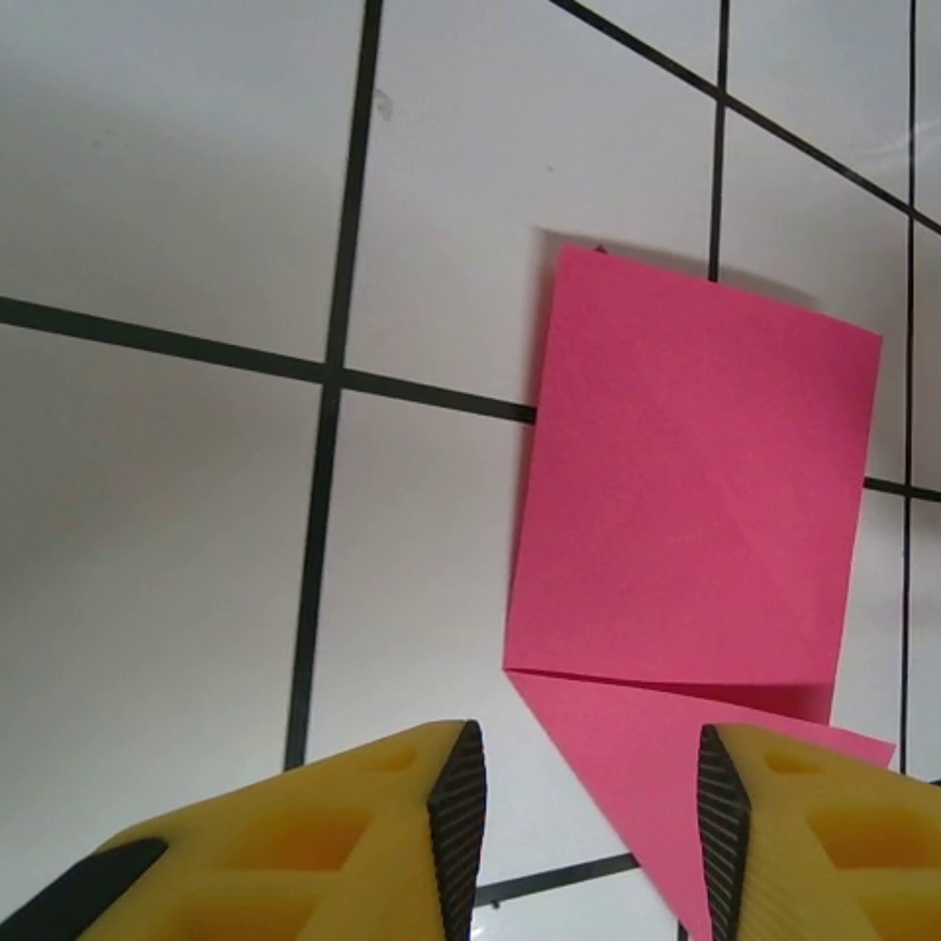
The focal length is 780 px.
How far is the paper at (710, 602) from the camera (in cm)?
19.2
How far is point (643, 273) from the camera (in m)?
0.184
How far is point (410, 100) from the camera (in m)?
0.156
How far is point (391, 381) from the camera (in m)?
0.151
